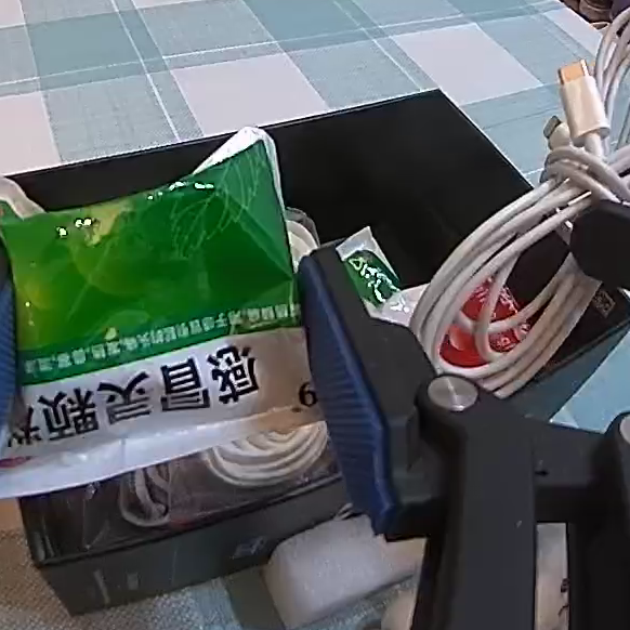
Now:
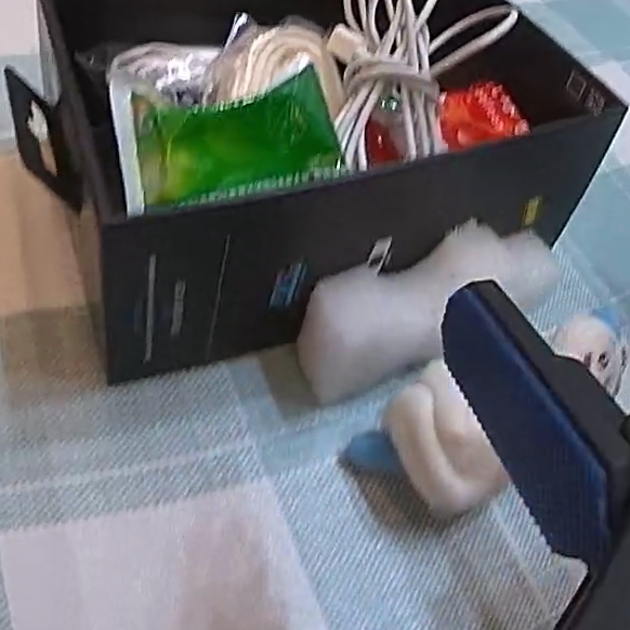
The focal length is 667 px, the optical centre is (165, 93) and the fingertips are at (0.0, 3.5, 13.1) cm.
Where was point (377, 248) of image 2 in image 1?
[345, 505]
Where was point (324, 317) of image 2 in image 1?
[288, 569]
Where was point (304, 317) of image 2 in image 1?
[269, 562]
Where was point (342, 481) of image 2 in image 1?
out of view
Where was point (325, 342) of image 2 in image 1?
[288, 591]
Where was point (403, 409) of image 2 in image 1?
out of view
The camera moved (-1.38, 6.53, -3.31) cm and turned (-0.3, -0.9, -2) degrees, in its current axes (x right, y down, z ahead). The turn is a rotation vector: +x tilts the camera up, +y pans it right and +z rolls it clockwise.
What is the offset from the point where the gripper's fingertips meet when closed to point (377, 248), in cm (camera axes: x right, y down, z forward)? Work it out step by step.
Same point in image 1: (345, 505)
Lens distortion: too large to triangulate
Depth by eye ≈ 18.0 cm
Right of the camera ≈ 6.0 cm
Down from the camera ≈ 4.4 cm
From the fingertips = (right, down, depth) - fingertips = (6.0, 4.4, 18.0) - (0.0, 3.5, 13.1) = (6.0, 0.9, 4.9) cm
Between the fingers? no
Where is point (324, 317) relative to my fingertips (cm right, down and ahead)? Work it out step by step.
Same point in image 1: (288, 569)
Lens distortion: too large to triangulate
Depth by eye ≈ 17.5 cm
Right of the camera ≈ 4.4 cm
Down from the camera ≈ 6.3 cm
From the fingertips = (right, down, depth) - fingertips = (4.4, 6.3, 17.5) - (0.0, 3.5, 13.1) = (4.4, 2.8, 4.4) cm
Between the fingers? no
